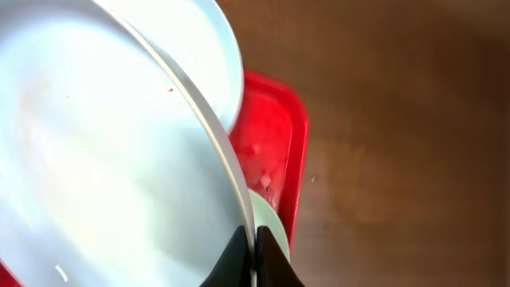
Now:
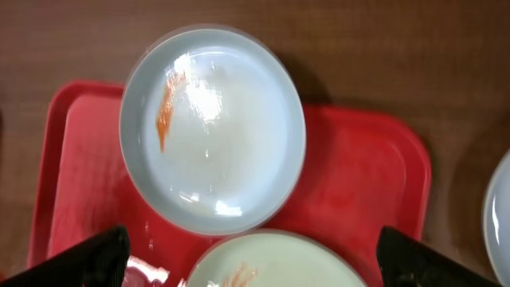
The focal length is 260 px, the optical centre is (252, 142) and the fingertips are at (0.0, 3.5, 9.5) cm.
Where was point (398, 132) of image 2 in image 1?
[291, 98]
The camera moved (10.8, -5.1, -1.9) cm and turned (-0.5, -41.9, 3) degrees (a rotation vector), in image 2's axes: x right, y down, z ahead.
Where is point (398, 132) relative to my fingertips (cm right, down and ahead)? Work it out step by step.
Same point in image 1: (291, 98)
Lens distortion: small
Corrected for the turn = (291, 98) rotated by (0.5, 41.9, -3) degrees = (562, 61)
Disparity in x = 562 - 398 = 164 px
Pixels from centre = 562 - 252 = 310 px
Depth = (focal length * move right - pixels from centre * move ahead) / disparity = (260 * 10.8 - 310 * (-1.9)) / 164 = (2808 - (-589)) / 164 = 3397 / 164 = 20.7 cm
Right of the camera = (x - centre x) * depth / focal length = (398 - 252) * 20.7 / 260 = 11.6 cm
Down from the camera = (y - centre y) * depth / focal length = (132 - 142) * 20.7 / 260 = -0.8 cm
Offset = (right, down, depth) - fingertips = (11.6, -0.8, 20.7) - (0.0, 3.5, 9.5) = (11.6, -4.3, 11.2) cm
Would closing now pinch that exact spot? no
